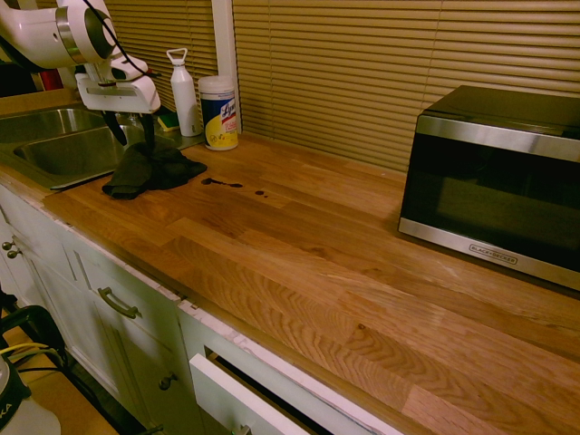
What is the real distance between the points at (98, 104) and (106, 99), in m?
0.04
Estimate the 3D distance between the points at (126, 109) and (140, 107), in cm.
4.2
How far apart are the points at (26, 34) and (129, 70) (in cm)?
17.4
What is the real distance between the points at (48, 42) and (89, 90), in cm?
20.3
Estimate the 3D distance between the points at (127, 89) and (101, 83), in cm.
5.7
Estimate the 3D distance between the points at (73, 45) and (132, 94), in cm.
16.1
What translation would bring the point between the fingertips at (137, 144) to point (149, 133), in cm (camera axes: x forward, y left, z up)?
-4.2, -4.6, 1.8
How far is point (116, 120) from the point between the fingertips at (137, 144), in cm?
7.1
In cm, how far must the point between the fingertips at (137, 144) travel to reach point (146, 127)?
7.9
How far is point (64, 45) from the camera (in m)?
0.63
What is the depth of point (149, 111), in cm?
80.0
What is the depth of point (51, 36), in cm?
62.3
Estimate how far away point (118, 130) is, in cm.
89.0
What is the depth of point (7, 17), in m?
0.57
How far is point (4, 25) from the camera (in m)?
0.57
